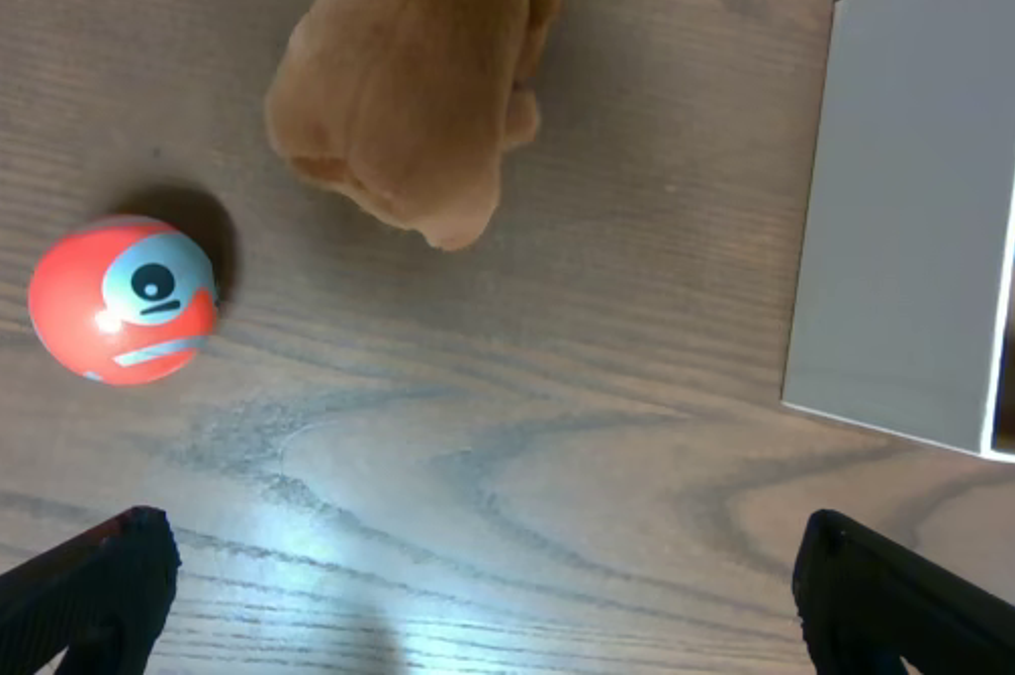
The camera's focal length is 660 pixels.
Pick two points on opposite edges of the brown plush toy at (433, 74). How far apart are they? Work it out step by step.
True span ~ 9.2 cm
Edge pixels: (309, 8), (537, 131)
Span in pixels = sqrt((537 - 309)**2 + (131 - 8)**2) = 259 px
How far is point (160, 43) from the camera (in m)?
0.259
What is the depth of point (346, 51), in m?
0.198
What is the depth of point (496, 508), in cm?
28.2
